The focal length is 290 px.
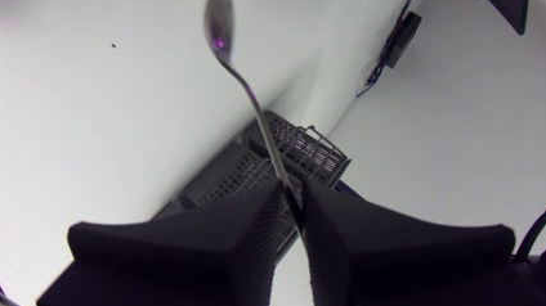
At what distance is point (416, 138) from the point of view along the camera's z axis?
931 millimetres

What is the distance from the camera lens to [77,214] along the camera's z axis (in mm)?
175

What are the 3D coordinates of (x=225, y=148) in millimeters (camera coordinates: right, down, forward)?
(-51, -4, 319)

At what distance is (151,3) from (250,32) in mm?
107

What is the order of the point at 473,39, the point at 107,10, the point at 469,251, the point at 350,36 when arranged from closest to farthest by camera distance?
the point at 469,251
the point at 107,10
the point at 350,36
the point at 473,39

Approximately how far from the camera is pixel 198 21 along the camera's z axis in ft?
0.551

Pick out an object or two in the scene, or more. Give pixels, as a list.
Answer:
- spoon (220, 18)

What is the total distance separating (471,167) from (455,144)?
10.9 centimetres

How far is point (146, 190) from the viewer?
238mm

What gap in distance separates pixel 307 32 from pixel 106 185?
26.3 cm

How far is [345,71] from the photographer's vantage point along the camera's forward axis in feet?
1.986

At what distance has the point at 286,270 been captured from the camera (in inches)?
30.30

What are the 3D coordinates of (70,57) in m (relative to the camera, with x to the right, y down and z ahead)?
(-0.097, -0.040, 0.108)

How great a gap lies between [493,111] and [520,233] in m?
0.534

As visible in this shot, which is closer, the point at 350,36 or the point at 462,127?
the point at 350,36

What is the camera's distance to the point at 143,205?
24.9 centimetres

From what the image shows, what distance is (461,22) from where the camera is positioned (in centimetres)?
120.4

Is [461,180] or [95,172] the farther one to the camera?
[461,180]
